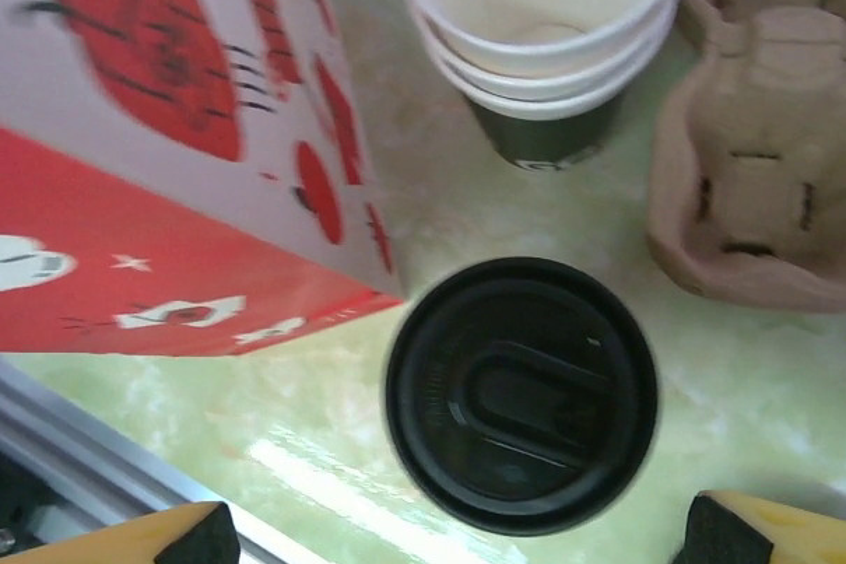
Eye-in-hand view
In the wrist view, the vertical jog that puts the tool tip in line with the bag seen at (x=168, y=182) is 2 in up.
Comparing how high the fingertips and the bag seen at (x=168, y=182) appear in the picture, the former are lower.
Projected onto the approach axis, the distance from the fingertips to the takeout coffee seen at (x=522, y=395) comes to 3 in.
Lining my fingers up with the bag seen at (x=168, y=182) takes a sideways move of 2 in left.
